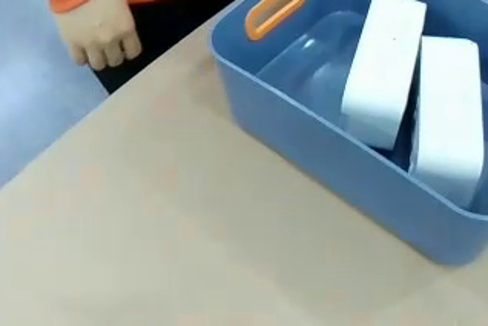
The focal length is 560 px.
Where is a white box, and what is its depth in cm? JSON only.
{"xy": [384, 66], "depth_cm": 41.8}
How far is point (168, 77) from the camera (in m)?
0.532
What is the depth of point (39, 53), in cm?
185.2
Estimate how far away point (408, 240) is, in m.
0.423
